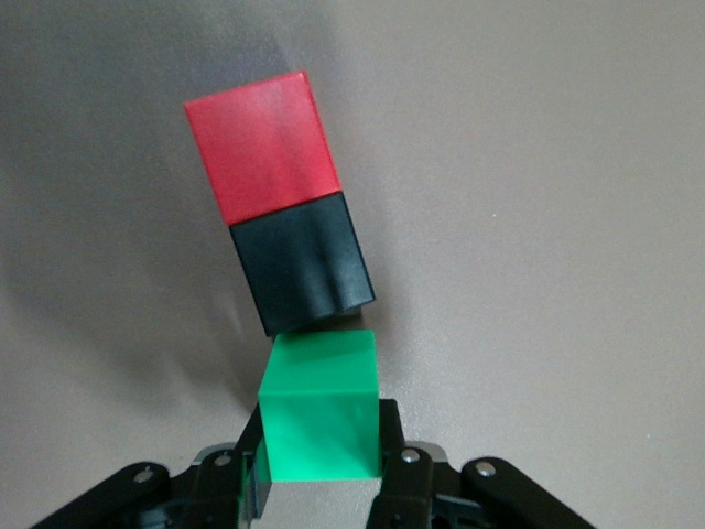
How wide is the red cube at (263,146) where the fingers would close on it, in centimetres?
The estimated width of the red cube at (263,146) is 3.3 cm.
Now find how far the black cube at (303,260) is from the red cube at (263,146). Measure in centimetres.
A string stretched from the red cube at (263,146) to the black cube at (303,260) would measure 3.3 cm.
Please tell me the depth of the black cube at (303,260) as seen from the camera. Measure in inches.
The camera sees the black cube at (303,260) at a depth of 4.7 in.
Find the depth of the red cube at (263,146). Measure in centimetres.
Seen from the camera, the red cube at (263,146) lies at a depth of 11.4 cm.
